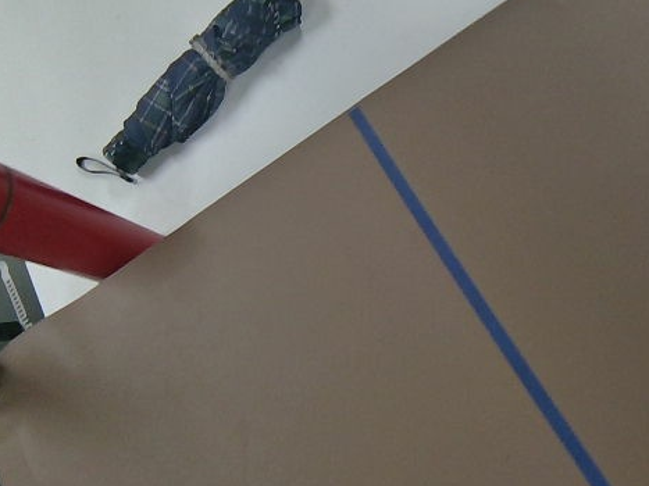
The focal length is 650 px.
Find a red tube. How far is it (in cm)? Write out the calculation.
Pixel: (42, 229)
Endpoints: (37, 263), (68, 195)
Size in the image = √((68 − 37)² + (263 − 195)²) = 75 px
Actual size ≈ 5.3 cm
Distance = focal length × actual size ÷ size in the image = 650 × 5.3 ÷ 75 = 45.9 cm
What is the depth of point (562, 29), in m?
0.465
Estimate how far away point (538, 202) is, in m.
0.440
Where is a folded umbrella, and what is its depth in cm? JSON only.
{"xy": [203, 68], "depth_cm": 55.8}
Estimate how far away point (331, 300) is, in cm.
46.4
